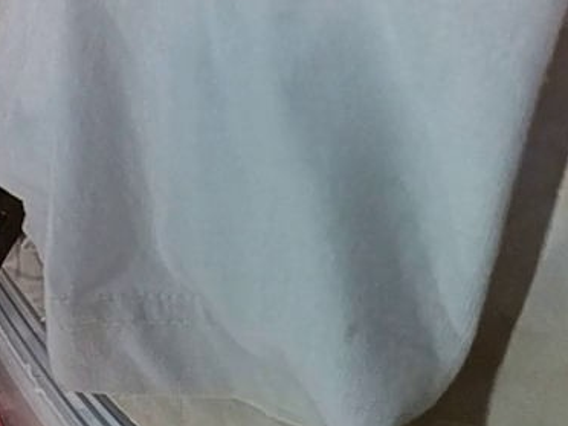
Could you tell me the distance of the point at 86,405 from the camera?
0.259 m

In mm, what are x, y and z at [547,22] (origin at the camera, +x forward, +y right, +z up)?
(61, 35, 26)

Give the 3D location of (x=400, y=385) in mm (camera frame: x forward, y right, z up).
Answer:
(88, 20, -31)

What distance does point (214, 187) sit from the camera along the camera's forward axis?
118 mm

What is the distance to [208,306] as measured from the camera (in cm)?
13.2

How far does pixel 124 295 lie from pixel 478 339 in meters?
0.109

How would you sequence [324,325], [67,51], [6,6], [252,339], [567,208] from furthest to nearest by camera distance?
[6,6], [67,51], [252,339], [324,325], [567,208]

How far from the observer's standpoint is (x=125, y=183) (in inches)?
5.66

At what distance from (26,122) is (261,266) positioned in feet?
0.466

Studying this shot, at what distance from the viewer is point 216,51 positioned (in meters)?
0.106

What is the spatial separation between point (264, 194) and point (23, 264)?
22.5cm

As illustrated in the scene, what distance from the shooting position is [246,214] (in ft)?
0.368

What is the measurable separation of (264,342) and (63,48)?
0.369 ft

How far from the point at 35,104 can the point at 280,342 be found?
14.3cm

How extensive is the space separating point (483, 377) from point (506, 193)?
3.5 centimetres

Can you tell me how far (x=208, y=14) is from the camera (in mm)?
105

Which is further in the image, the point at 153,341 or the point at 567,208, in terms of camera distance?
the point at 153,341

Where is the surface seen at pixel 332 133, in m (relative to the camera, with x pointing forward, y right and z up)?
(0.090, 0.008, 0.014)

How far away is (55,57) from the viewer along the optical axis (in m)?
0.161

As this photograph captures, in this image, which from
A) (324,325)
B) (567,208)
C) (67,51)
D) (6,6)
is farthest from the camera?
(6,6)

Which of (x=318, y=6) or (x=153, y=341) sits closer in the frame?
(x=318, y=6)

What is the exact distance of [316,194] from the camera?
0.094m

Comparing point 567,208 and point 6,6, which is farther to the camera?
point 6,6
